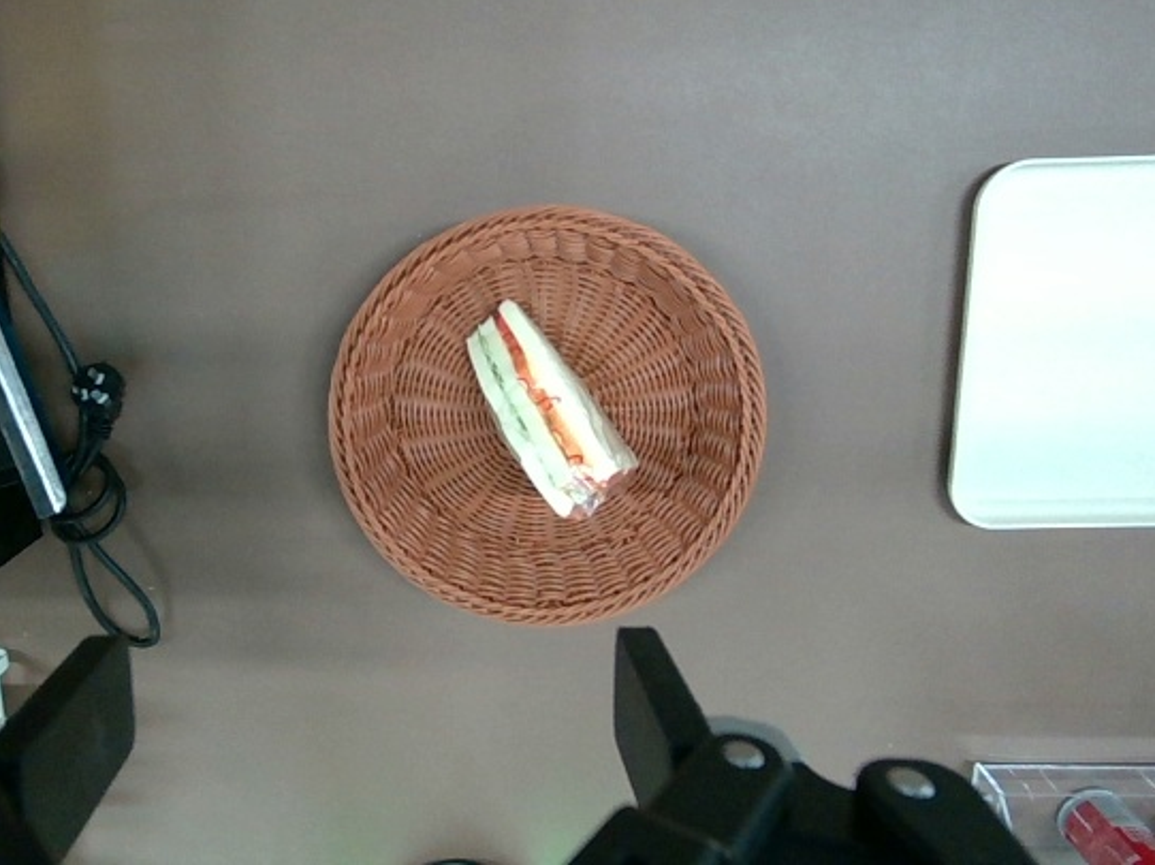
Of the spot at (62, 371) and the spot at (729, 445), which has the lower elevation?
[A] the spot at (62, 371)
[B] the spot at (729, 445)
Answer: [A] the spot at (62, 371)
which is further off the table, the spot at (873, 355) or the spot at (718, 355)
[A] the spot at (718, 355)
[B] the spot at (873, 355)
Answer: [A] the spot at (718, 355)
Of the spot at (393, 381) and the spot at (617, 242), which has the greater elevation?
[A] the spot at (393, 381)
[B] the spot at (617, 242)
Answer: [B] the spot at (617, 242)
